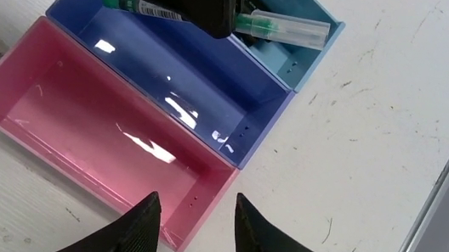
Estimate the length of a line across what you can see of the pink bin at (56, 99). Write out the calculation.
True size ≈ 16.4 cm
Edges: (3, 58), (207, 215)
Apparent size = sqrt((207 - 3)^2 + (215 - 58)^2) = 257 px
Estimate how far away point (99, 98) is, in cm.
28.2
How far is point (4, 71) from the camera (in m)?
0.21
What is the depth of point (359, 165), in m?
0.36
